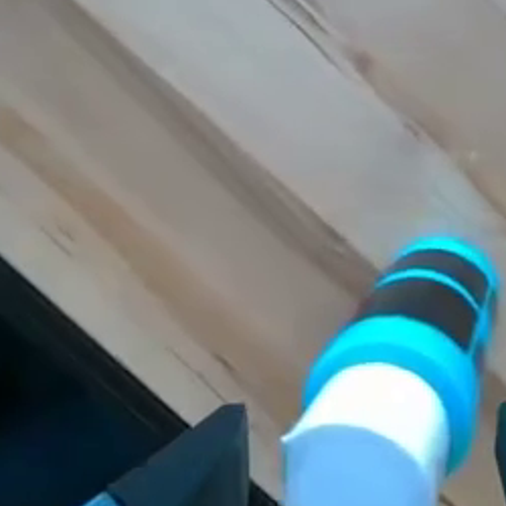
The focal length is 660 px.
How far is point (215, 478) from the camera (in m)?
0.081
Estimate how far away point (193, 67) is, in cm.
19.0
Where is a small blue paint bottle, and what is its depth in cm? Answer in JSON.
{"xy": [379, 436], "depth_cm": 10.1}
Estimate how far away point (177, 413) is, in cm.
24.2
